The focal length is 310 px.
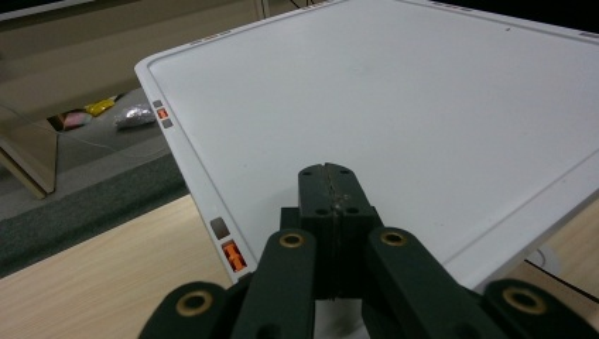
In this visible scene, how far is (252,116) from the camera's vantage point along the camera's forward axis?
15.8cm

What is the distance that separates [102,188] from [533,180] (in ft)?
5.10

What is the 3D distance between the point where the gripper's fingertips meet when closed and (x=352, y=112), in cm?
5.0

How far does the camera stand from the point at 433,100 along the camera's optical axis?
0.14 metres

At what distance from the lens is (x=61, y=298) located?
0.28 metres

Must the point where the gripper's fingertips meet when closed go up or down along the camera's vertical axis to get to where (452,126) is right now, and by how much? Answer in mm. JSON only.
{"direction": "up", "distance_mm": 25}

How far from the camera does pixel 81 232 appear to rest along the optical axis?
3.829ft

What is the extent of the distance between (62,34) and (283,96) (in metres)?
1.38

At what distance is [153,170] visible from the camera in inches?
54.69

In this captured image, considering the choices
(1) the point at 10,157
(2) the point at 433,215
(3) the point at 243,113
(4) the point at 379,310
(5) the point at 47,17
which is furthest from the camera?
(1) the point at 10,157

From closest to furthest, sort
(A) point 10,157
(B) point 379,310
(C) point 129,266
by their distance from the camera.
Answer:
(B) point 379,310 → (C) point 129,266 → (A) point 10,157

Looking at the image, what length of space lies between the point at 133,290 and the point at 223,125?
0.22 metres

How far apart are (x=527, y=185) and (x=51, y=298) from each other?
37.8cm

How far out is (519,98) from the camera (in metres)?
0.15

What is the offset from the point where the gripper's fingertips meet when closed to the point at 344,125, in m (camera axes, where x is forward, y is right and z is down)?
(0.022, 0.010, -0.027)

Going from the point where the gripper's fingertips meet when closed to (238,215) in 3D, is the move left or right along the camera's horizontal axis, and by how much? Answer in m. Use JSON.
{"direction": "left", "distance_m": 0.029}

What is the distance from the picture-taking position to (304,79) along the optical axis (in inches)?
7.06

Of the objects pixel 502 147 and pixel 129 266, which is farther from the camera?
pixel 129 266

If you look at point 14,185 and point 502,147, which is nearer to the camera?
point 502,147

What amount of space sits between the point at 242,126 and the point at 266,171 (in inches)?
1.90

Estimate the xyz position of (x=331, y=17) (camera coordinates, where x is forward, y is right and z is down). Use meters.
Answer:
(0.250, 0.026, -0.125)

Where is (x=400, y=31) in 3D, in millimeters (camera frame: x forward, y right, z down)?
(215, 71, -97)

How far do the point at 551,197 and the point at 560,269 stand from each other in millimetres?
218

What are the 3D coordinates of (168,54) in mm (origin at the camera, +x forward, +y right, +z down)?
(235, -101, -89)

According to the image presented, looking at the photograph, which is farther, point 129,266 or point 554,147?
point 129,266

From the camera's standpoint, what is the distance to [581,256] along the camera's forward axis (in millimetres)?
261

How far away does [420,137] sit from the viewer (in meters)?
0.12
